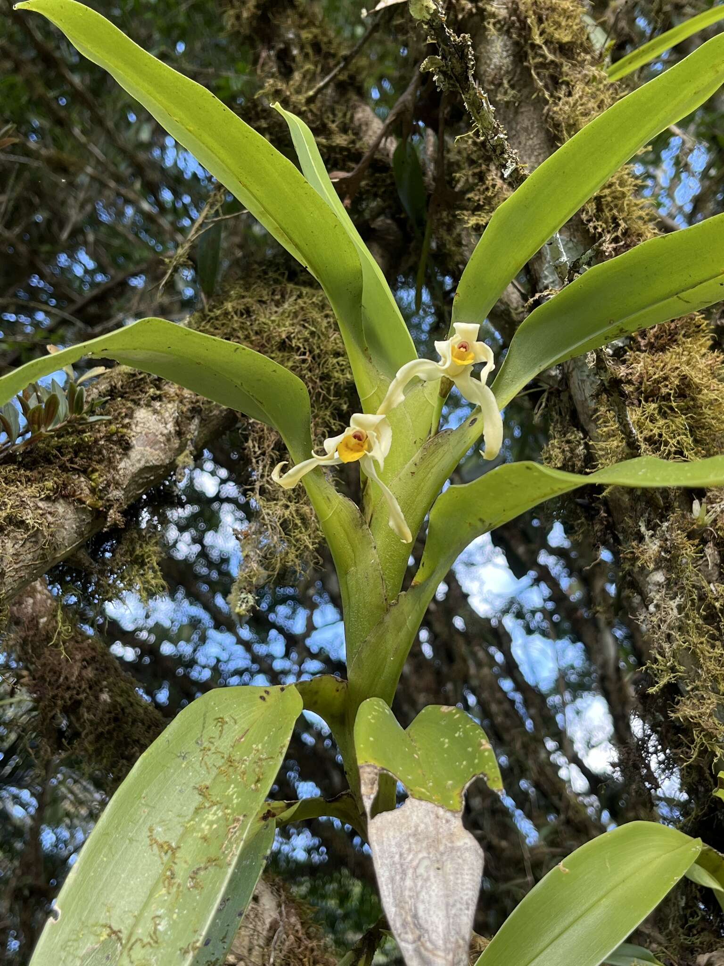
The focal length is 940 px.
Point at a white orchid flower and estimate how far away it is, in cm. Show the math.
Location: (353, 450)
Edges: (279, 463), (411, 534)
Size in the image = √((411 − 279)² + (534 − 463)²) = 150 px
Actual size ≈ 4.4 cm
Depth = focal length × actual size / size in the image = 940 × 4.4 / 150 = 27.6 cm
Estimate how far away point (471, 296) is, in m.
0.312
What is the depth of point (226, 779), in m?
0.250
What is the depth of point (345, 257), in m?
0.306
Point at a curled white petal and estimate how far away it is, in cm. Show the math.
Location: (391, 501)
Edges: (364, 456), (409, 542)
Size in the image = √((409 − 364)² + (542 − 456)²) = 97 px
Actual size ≈ 2.8 cm
Depth = focal length × actual size / size in the image = 940 × 2.8 / 97 = 27.1 cm
